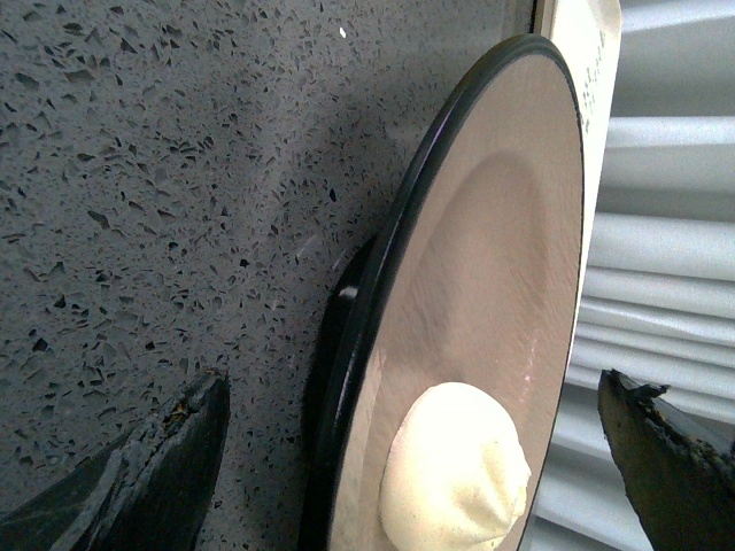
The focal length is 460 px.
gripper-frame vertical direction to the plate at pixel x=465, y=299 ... down
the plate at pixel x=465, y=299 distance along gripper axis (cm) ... 8.9
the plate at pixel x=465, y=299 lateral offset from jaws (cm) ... right 3.3
